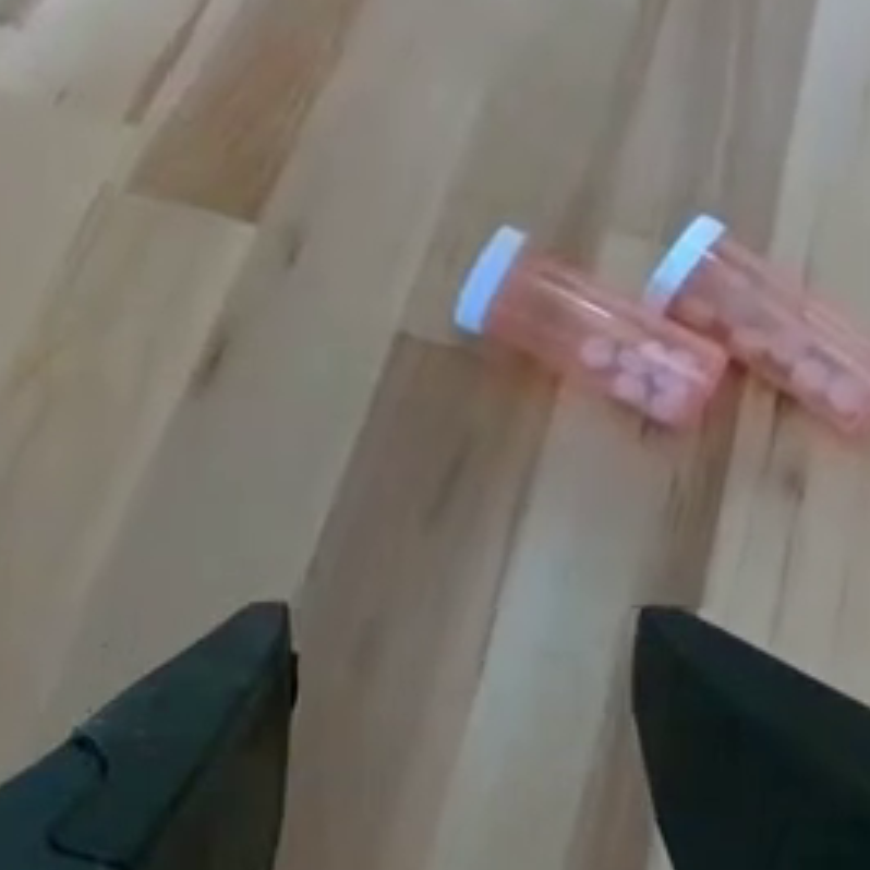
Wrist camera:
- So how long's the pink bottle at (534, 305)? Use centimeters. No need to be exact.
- 6 centimeters
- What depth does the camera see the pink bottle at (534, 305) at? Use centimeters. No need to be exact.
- 26 centimeters
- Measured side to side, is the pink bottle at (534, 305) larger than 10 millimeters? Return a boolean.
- true
